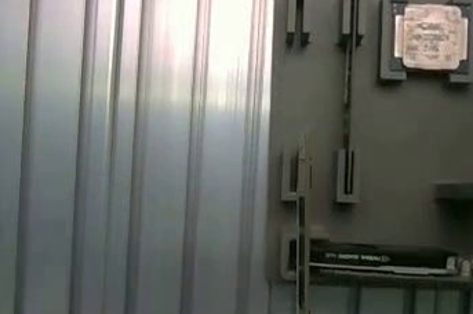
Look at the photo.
> is the square silver processor chip at pixel 433,28 thinner than 4 inches across
yes
> How far is the square silver processor chip at pixel 433,28 from where the picture was taken (inches)?
14.2 inches
